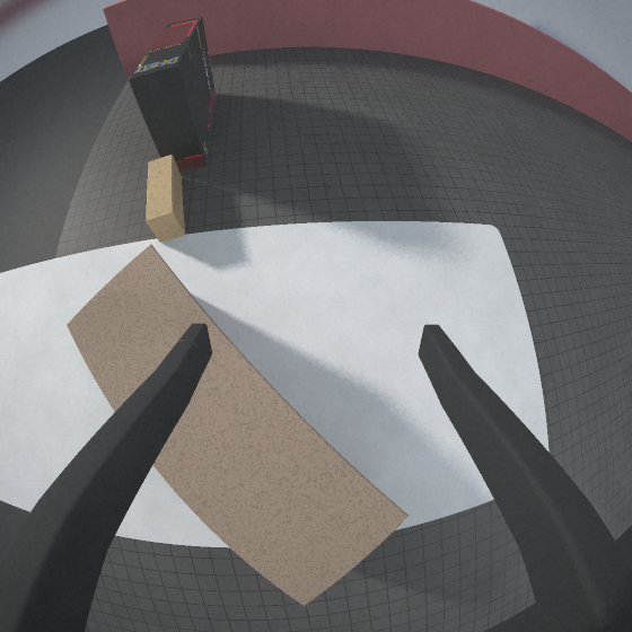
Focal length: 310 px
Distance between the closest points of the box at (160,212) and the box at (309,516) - 0.052 m
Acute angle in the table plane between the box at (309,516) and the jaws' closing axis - 45 deg
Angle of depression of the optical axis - 72 deg
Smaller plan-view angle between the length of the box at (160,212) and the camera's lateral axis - 74 deg
